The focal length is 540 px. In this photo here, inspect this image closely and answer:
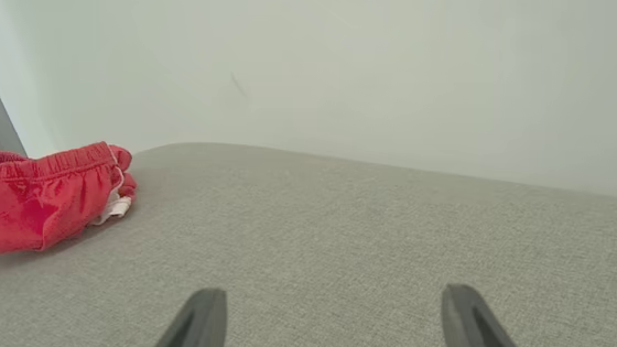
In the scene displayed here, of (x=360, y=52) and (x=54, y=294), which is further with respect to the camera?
(x=360, y=52)

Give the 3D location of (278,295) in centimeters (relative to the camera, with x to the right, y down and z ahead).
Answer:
(-1.7, 6.8, 29.6)

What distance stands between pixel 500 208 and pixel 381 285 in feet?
0.385

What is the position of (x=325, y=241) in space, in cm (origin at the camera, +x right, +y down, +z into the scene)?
(1.1, 4.3, 34.2)

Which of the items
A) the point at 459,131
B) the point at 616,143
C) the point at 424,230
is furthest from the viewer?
the point at 459,131

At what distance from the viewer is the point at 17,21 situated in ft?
3.493

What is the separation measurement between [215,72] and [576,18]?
478mm

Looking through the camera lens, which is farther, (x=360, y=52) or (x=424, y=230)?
(x=360, y=52)

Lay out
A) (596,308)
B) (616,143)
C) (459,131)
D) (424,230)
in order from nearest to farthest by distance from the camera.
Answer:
(596,308) → (424,230) → (616,143) → (459,131)

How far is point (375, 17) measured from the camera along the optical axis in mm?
614

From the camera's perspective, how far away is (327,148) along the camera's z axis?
72.2 centimetres

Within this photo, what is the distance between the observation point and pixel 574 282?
258 mm

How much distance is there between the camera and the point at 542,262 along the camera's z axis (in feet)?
0.918

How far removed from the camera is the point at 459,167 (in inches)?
24.00

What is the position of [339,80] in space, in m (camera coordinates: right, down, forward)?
(0.039, -0.107, 0.673)

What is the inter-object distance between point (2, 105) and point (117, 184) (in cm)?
77.9

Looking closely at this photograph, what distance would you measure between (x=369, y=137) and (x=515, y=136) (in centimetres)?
18.1

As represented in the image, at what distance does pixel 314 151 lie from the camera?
2.424 feet

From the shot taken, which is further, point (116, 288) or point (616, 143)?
point (616, 143)

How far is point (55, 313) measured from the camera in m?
0.333

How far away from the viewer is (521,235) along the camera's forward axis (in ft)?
1.022

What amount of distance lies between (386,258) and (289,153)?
26.3 cm

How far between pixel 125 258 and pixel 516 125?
0.397 meters
